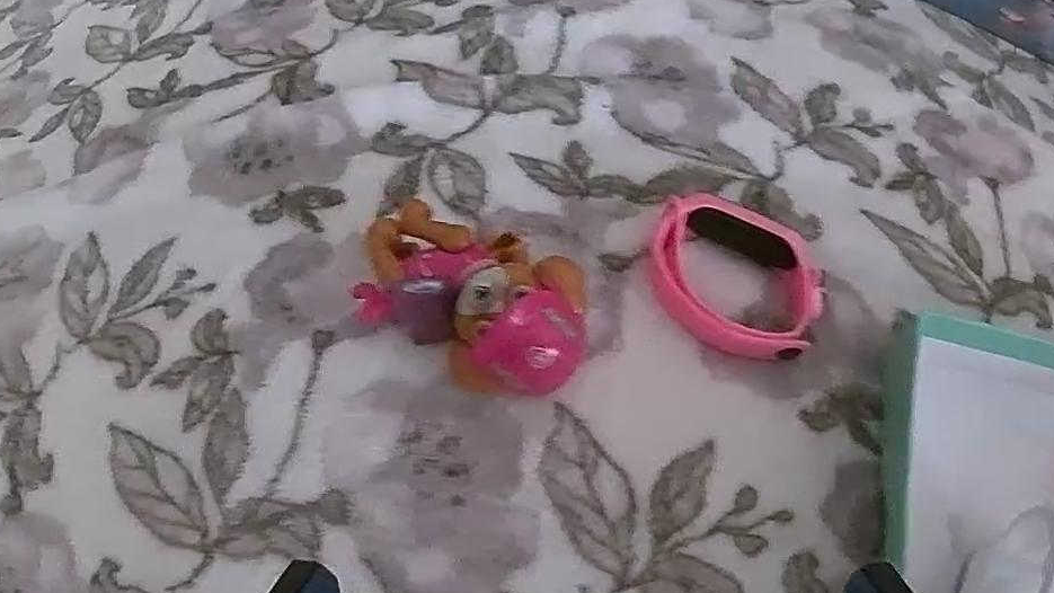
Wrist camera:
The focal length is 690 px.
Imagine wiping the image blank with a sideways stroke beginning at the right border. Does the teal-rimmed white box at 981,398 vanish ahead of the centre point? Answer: yes
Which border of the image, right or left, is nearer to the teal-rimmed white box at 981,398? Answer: right
